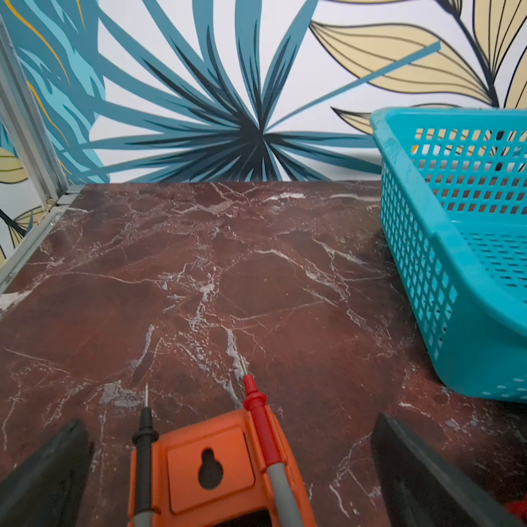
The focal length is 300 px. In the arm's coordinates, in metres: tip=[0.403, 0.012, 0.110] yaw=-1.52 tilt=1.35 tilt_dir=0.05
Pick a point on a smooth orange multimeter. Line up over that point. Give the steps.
Smooth orange multimeter: at (208, 471)
Going straight down, the gripper lands at: (231, 490)
Error right in the picture ~ -0.011 m
Error up in the picture ~ 0.010 m
Picture right, in the arm's axes = (cos(yaw), sin(yaw)) = (cos(-1.52), sin(-1.52)) = (0.051, -0.999)
Picture up, in the arm's axes = (-sin(yaw), cos(yaw)) = (0.999, 0.051)
Move = error right * picture right + error up * picture up = -0.011 * (0.051, -0.999) + 0.010 * (0.999, 0.051) = (0.009, 0.011) m
New position = tip + move = (0.403, 0.012) + (0.009, 0.011) = (0.412, 0.023) m
Length of the move = sqrt(0.009**2 + 0.011**2) = 0.014 m
Lined up already (within 0.02 m)? 0.014 < 0.02, so yes
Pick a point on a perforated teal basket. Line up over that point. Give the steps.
Perforated teal basket: at (412, 255)
Going straight down, the gripper lands at: (231, 490)
Error right in the picture ~ 0.138 m
Error up in the picture ~ 0.134 m
Picture right, in the arm's axes = (cos(yaw), sin(yaw)) = (cos(-1.52), sin(-1.52)) = (0.051, -0.999)
Picture up, in the arm's axes = (-sin(yaw), cos(yaw)) = (0.999, 0.051)
Move = error right * picture right + error up * picture up = 0.138 * (0.051, -0.999) + 0.134 * (0.999, 0.051) = (0.141, -0.131) m
New position = tip + move = (0.403, 0.012) + (0.141, -0.131) = (0.544, -0.119) m
Length of the move = sqrt(0.141**2 + (-0.131)**2) = 0.192 m
Lined up already (within 0.02 m)? 0.192 >= 0.02, so no
